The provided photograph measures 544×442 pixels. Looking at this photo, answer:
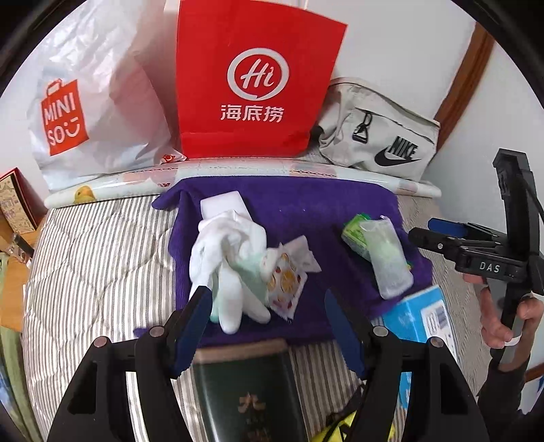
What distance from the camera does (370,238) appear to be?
0.819 feet

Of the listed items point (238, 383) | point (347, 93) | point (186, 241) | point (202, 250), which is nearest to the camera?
point (238, 383)

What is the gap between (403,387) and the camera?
0.18m

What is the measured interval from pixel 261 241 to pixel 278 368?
0.13 meters

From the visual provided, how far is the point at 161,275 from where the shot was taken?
220 millimetres

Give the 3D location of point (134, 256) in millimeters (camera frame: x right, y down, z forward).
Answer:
(-168, 25, 223)

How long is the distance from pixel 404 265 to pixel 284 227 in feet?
0.59

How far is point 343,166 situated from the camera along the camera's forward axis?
369mm

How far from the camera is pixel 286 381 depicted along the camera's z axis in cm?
13.5

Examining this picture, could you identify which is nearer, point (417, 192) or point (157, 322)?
point (157, 322)

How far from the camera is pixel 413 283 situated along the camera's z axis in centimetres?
24.7

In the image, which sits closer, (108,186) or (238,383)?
(238,383)

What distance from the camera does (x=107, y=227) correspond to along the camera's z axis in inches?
9.09

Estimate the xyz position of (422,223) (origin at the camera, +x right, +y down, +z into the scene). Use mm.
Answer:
(345, -29, 378)

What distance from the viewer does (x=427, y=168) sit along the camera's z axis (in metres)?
0.55

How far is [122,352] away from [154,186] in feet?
0.81

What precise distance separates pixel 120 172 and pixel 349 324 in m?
0.33
